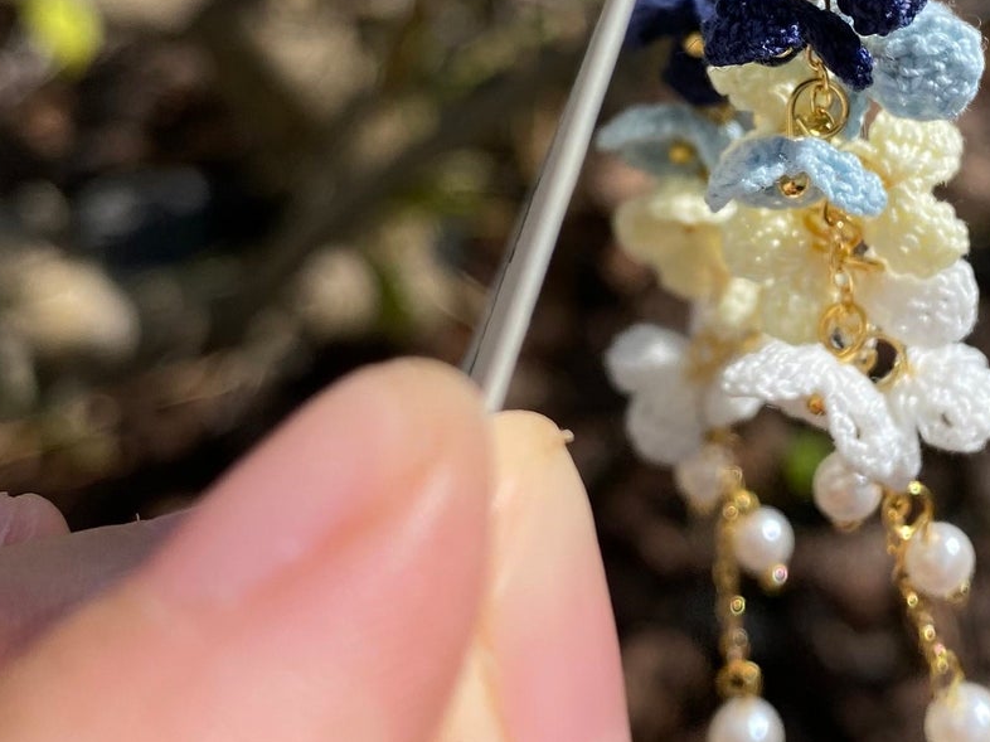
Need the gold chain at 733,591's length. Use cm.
1.3 cm
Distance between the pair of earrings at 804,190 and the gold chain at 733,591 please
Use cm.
3.1 cm
